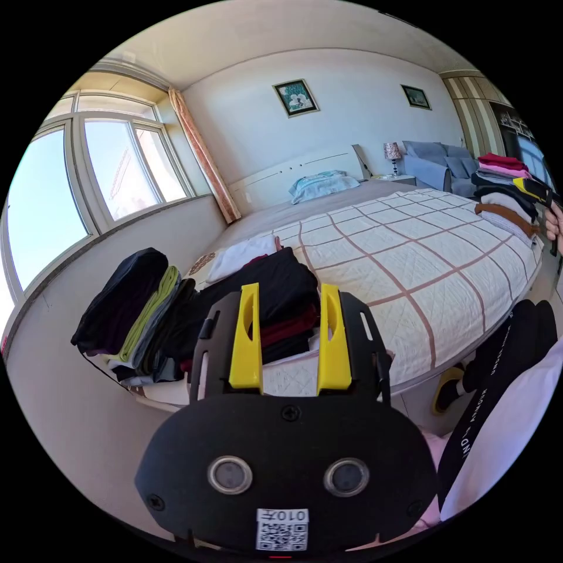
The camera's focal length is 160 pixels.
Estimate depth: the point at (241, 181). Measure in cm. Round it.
Around 203 cm.
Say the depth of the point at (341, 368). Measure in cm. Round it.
Around 7 cm.
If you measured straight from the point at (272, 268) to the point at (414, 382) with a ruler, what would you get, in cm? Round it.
Around 39 cm.
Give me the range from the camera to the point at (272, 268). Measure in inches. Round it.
Around 15 in.
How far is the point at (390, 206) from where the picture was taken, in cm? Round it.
Around 76 cm.
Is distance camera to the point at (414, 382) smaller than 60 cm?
Yes.
